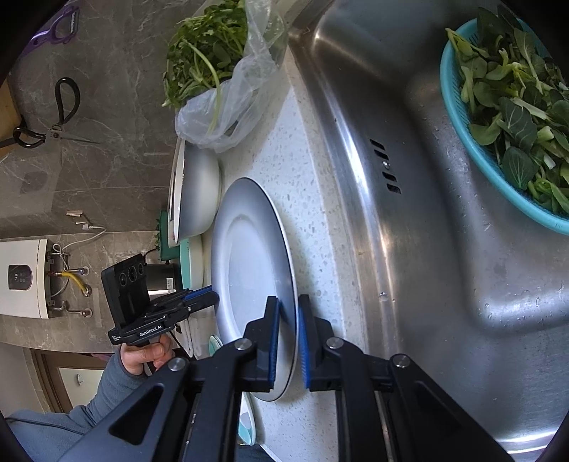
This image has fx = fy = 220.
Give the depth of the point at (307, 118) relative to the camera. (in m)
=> 0.128 m
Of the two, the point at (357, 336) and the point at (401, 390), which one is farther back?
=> The point at (357, 336)
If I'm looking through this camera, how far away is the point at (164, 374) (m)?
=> 0.055 m
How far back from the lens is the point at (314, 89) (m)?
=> 0.137 m
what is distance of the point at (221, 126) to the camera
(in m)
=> 0.159 m
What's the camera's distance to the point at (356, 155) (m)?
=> 0.128 m
